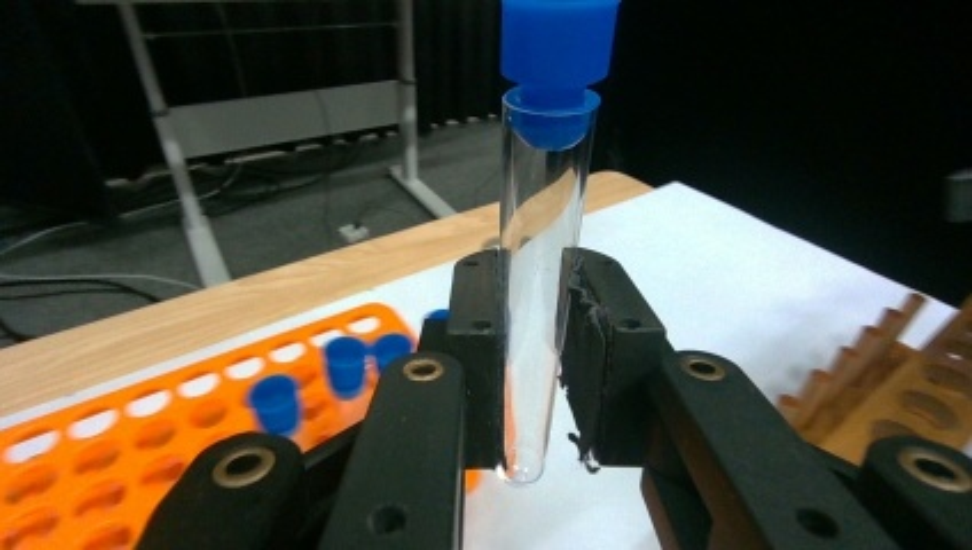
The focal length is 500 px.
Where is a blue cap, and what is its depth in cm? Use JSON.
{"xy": [345, 349], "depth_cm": 17.7}
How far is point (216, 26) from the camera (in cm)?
160.1
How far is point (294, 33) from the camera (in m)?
1.77
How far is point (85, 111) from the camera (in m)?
1.66
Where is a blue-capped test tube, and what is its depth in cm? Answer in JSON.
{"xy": [558, 30], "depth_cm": 5.4}
